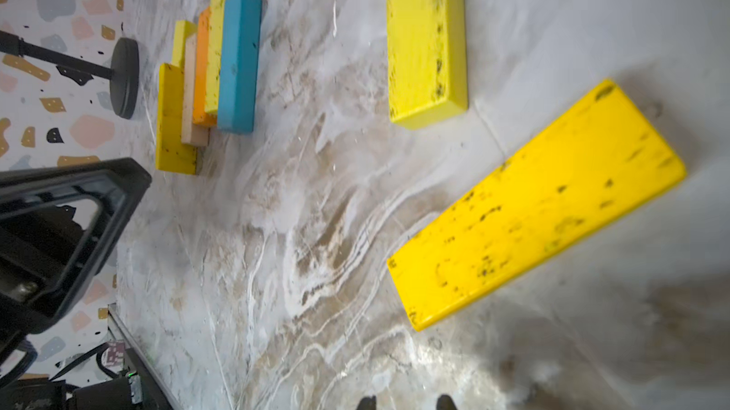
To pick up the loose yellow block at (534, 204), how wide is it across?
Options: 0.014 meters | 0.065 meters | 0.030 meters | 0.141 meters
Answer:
0.030 meters
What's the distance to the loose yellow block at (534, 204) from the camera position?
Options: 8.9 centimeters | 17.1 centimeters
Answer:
8.9 centimeters
